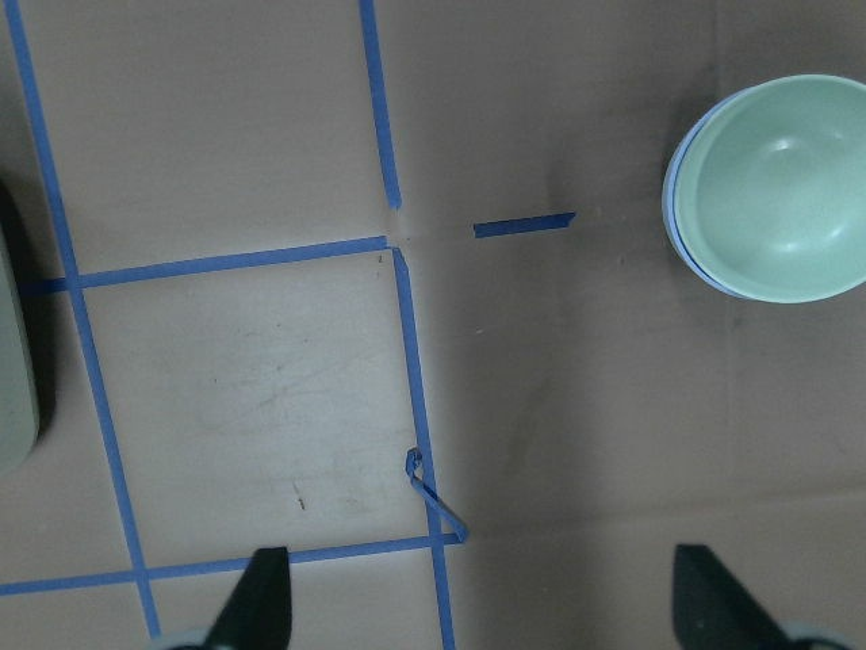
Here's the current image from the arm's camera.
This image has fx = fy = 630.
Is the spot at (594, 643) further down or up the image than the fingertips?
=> down
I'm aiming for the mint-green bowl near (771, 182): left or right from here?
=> right
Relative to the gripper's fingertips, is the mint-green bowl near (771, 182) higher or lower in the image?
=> higher
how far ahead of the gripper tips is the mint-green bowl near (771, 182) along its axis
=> 11.4 in
